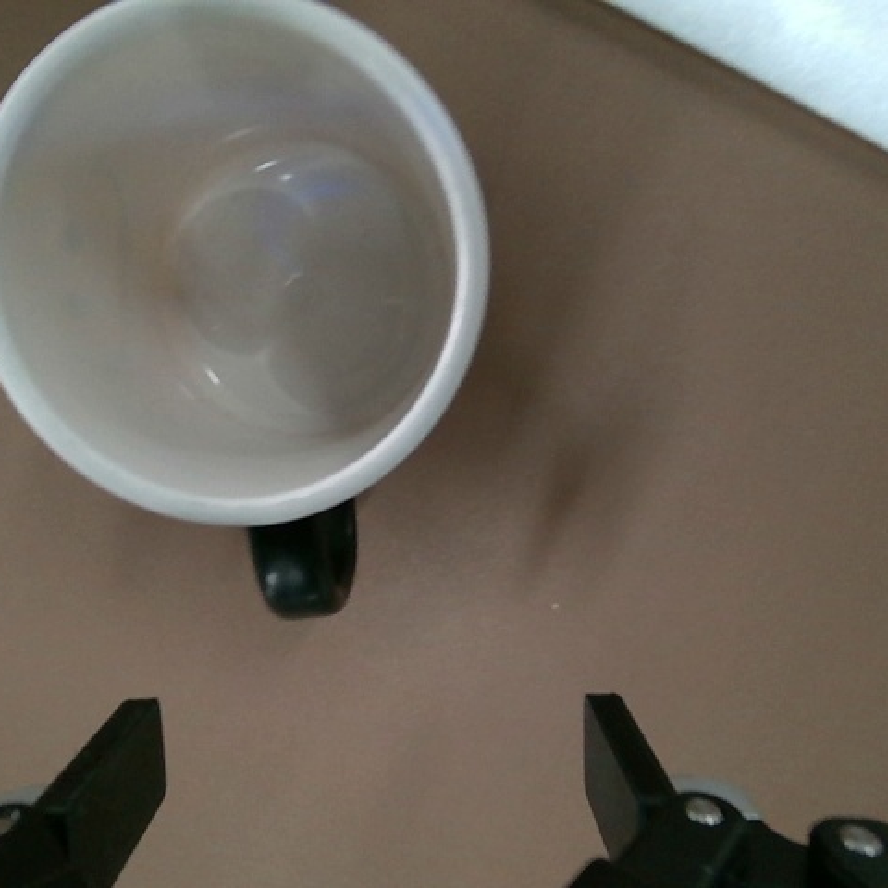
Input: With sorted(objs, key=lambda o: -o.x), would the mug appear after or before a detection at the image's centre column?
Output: after
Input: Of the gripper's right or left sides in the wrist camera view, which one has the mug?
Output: left
